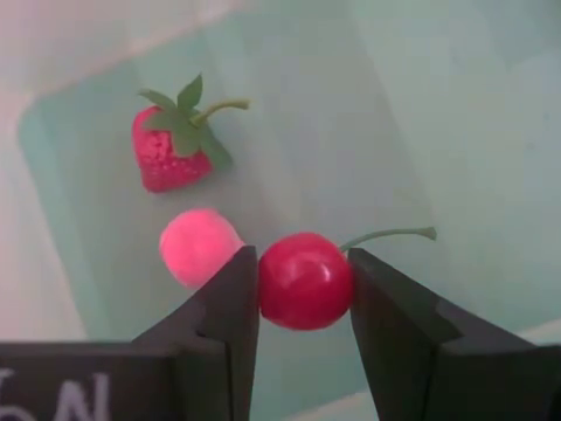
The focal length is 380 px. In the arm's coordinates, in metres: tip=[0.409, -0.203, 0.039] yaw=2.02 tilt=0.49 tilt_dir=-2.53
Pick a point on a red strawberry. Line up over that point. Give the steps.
Red strawberry: at (180, 152)
Where the gripper would land: (297, 274)
Offset right in the image ≈ -0.040 m
Offset up in the image ≈ 0.041 m
Image right, in the arm's axes = (cos(yaw), sin(yaw)) = (cos(2.02), sin(2.02)) = (-0.434, 0.901)
Image up, in the arm's axes = (-sin(yaw), cos(yaw)) = (-0.901, -0.434)
Move = offset right × image right + offset up × image up = -0.040 × (-0.434, 0.901) + 0.041 × (-0.901, -0.434) = (-0.020, -0.054) m
Target = tip + move = (0.409, -0.203) + (-0.020, -0.054) = (0.389, -0.257) m
Length of the move = √((-0.020)² + (-0.054)²) = 0.058 m
Lined up to begin with (within 0.02 m)? 0.058 ≥ 0.02, so no
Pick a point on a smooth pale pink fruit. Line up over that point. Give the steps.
Smooth pale pink fruit: at (200, 241)
Where the gripper would land: (297, 274)
Offset right in the image ≈ -0.033 m
Offset up in the image ≈ 0.009 m
Image right, in the arm's axes = (cos(yaw), sin(yaw)) = (cos(2.02), sin(2.02)) = (-0.434, 0.901)
Image up, in the arm's axes = (-sin(yaw), cos(yaw)) = (-0.901, -0.434)
Move = offset right × image right + offset up × image up = -0.033 × (-0.434, 0.901) + 0.009 × (-0.901, -0.434) = (0.006, -0.034) m
Target = tip + move = (0.409, -0.203) + (0.006, -0.034) = (0.415, -0.237) m
Length of the move = √(0.006² + (-0.034)²) = 0.035 m
Lined up to begin with (within 0.02 m)? 0.035 ≥ 0.02, so no
